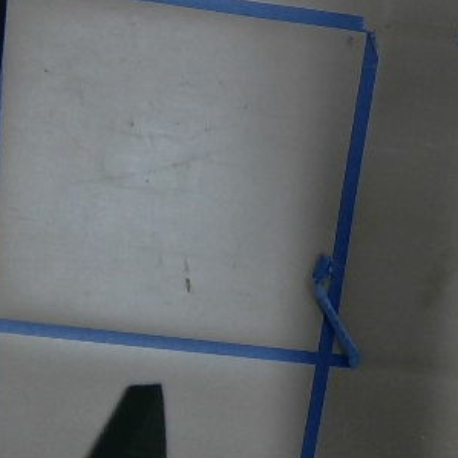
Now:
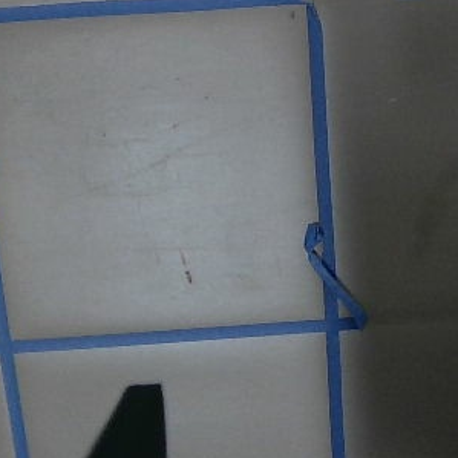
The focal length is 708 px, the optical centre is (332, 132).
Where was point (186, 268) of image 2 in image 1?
[187, 276]
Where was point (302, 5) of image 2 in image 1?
[362, 33]
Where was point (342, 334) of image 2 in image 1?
[332, 370]
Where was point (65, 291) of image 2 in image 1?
[55, 276]
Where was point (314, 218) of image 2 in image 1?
[328, 249]
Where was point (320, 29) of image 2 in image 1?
[376, 61]
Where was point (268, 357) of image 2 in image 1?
[252, 380]
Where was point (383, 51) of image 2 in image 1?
[434, 95]
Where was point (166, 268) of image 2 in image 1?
[166, 272]
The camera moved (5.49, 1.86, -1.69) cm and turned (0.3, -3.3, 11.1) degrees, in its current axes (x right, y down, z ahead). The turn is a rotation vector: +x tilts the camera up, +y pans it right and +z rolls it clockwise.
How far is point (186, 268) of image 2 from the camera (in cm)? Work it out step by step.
In image 1: (187, 276)
Lens distortion: small
Without the rotation = (187, 276) rotated by (-0.3, 3.3, -11.1) degrees = (259, 300)
Parallax in x = 259 - 186 = 73 px
Pixels from centre = 259 - 332 = -73 px
Depth = (focal length * move right - pixels from centre * move ahead) / parallax = (708 * 5.49 - (-73) * (-1.69)) / 73 = (3886.92 - 123.37) / 73 = 3763.55 / 73 = 51.6 cm
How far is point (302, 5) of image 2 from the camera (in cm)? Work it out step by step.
In image 1: (362, 33)
Lens distortion: small
Without the rotation = (362, 33) rotated by (-0.3, 3.3, -11.1) degrees = (383, 29)
Parallax in x = 383 - 302 = 81 px
Pixels from centre = 383 - 332 = 51 px
Depth = (focal length * move right - pixels from centre * move ahead) / parallax = (708 * 5.49 - 51 * (-1.69)) / 81 = (3886.92 - (-86.19)) / 81 = 3973.11 / 81 = 49.1 cm
